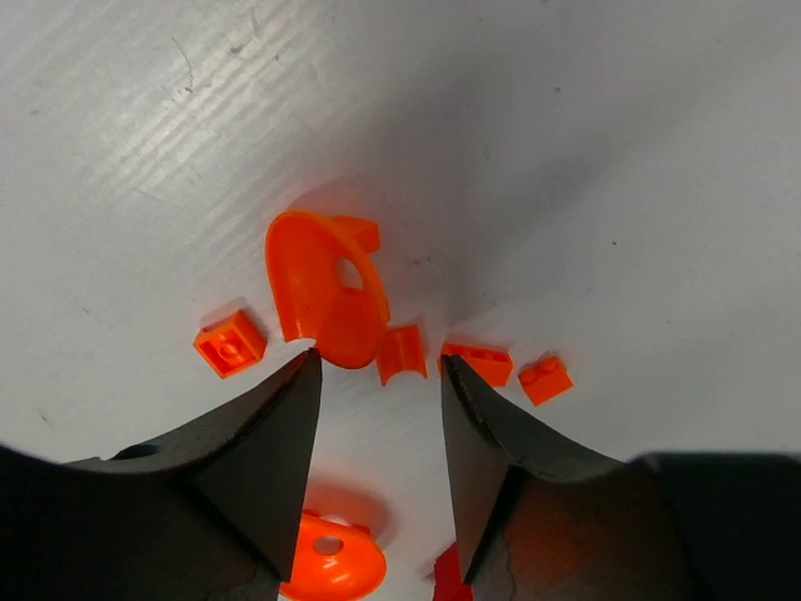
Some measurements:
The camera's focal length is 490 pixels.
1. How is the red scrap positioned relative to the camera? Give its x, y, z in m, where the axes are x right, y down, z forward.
(0.022, 0.120, 0.212)
